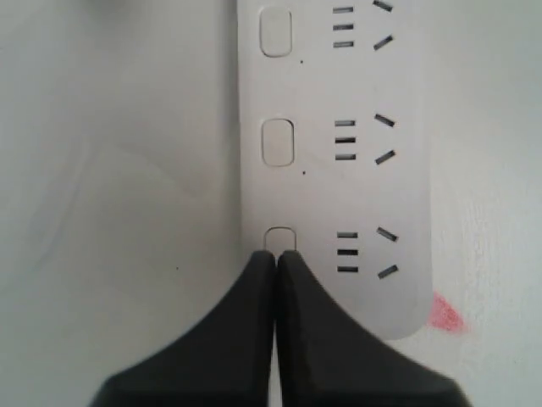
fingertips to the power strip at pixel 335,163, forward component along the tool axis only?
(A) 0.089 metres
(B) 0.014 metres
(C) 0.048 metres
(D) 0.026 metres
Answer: C
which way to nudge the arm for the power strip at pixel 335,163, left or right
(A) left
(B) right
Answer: B
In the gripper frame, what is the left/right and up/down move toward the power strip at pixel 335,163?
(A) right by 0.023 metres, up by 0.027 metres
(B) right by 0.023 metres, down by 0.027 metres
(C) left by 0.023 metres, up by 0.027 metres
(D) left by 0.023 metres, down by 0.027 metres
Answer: A
